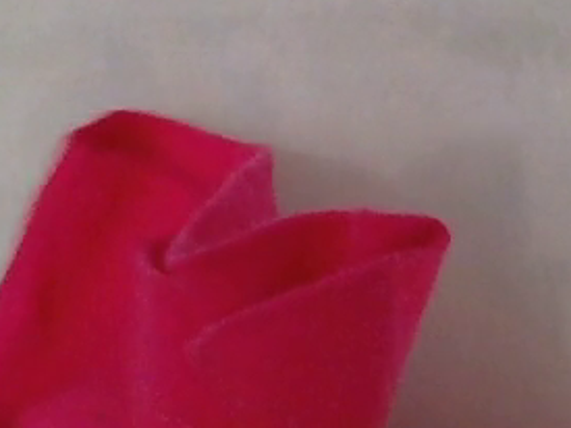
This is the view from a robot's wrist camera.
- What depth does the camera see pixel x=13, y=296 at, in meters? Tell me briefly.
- Looking through the camera, pixel x=13, y=296 is about 0.214 m away.
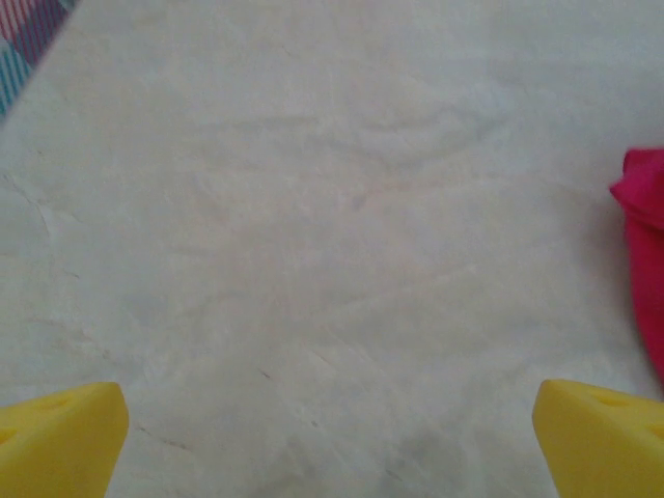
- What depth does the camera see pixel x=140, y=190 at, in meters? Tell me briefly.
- Looking through the camera, pixel x=140, y=190 is about 0.225 m away.
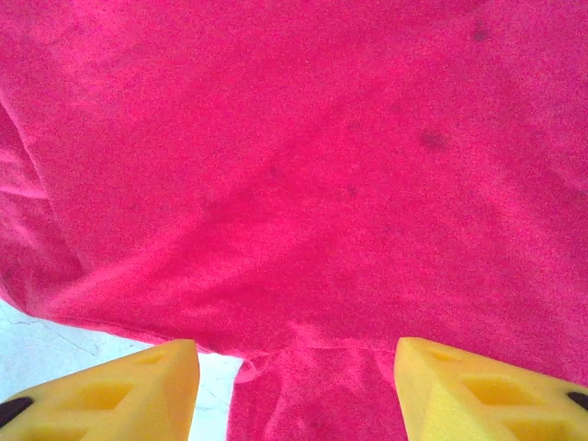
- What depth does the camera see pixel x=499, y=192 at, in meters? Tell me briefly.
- Looking through the camera, pixel x=499, y=192 is about 0.193 m away.
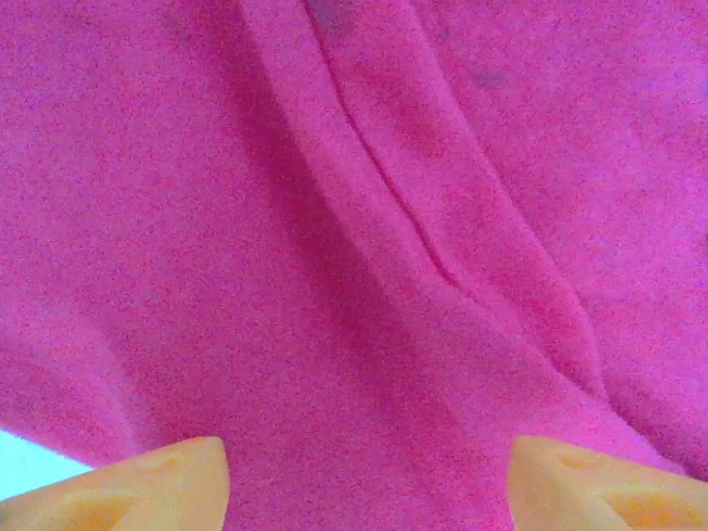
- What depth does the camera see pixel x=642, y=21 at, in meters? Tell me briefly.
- Looking through the camera, pixel x=642, y=21 is about 0.109 m away.
